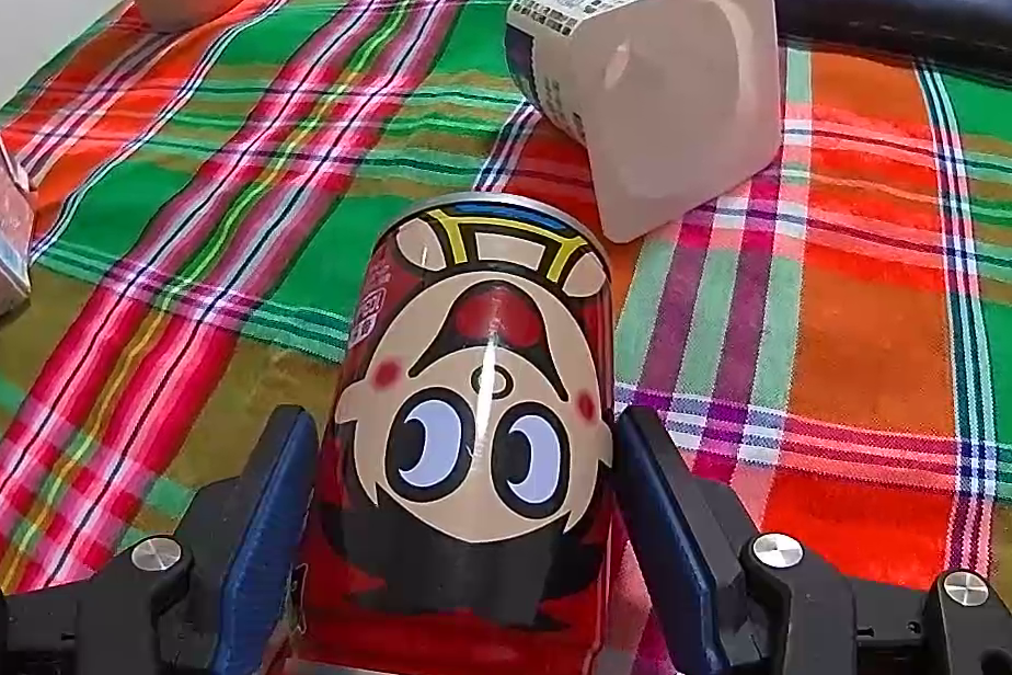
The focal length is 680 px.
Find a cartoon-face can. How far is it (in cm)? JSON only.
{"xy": [463, 505], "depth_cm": 9.0}
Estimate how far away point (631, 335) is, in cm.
14.9
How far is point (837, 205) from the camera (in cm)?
16.0
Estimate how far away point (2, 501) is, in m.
0.15
